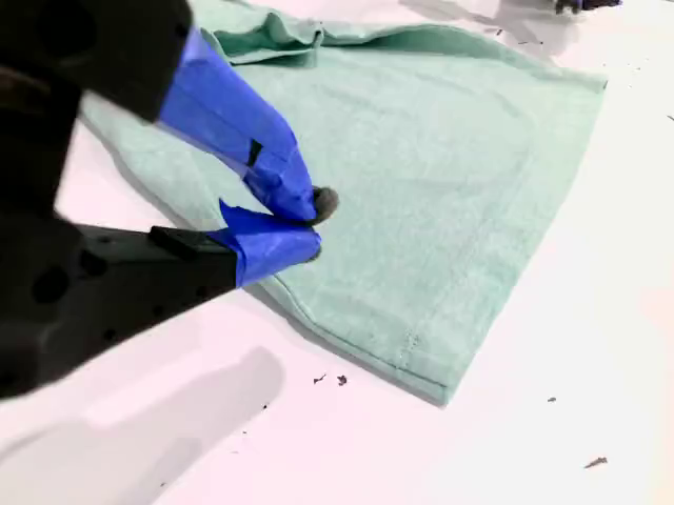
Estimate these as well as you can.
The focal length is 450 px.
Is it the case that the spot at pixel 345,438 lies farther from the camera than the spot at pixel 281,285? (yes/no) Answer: no
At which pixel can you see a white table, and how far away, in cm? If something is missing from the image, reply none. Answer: 549,442, 13.6 cm
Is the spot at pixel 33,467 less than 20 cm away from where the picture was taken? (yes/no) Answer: yes
